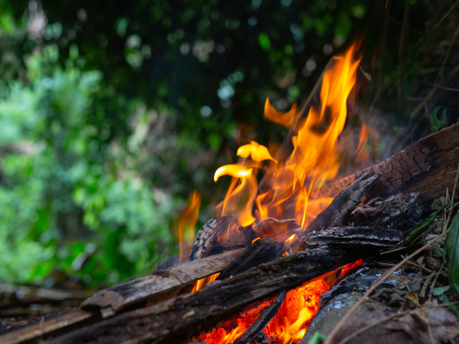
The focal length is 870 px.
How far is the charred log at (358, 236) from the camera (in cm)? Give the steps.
Edge pixels: (300, 235), (404, 237)
True size: about 15.1 cm
Size in pixels = sqrt((404 - 300)^2 + (237 - 235)^2) = 104 px
Distance = focal length * true size / size in pixels = 870 * 15.1 / 104 = 126.3 cm
